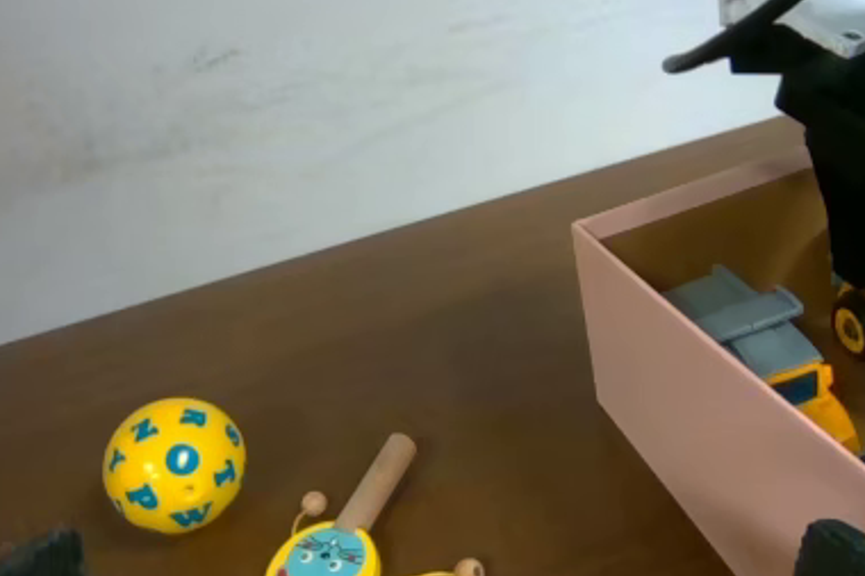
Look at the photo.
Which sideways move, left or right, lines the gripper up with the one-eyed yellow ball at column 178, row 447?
left
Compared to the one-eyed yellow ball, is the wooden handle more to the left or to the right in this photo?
right
